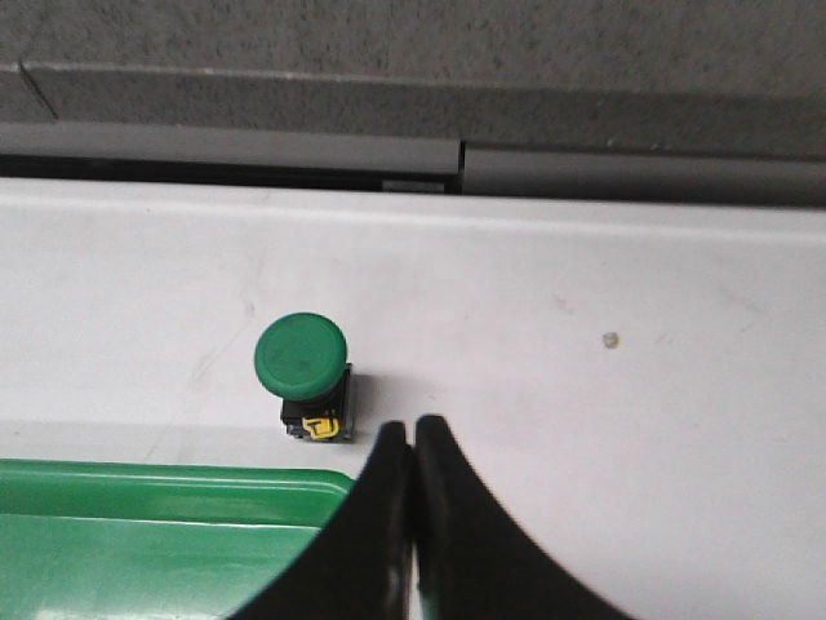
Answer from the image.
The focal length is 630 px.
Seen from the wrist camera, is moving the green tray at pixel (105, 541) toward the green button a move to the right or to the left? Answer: right
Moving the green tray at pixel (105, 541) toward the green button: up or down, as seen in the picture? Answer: up
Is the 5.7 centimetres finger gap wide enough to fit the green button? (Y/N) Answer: Y
